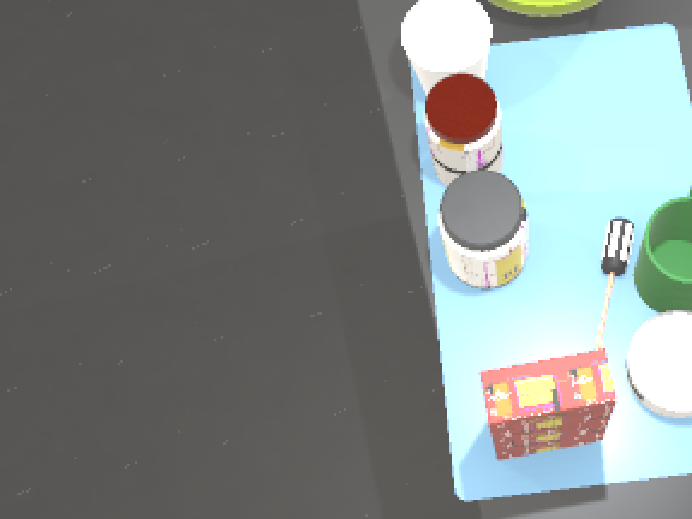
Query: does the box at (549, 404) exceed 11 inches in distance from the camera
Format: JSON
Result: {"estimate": true}
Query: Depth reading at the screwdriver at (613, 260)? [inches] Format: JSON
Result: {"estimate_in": 34.7}
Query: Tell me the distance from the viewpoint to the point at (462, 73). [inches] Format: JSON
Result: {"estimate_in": 35.0}
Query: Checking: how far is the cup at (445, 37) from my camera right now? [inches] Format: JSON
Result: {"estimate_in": 37.6}
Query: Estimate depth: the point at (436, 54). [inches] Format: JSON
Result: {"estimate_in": 38.2}
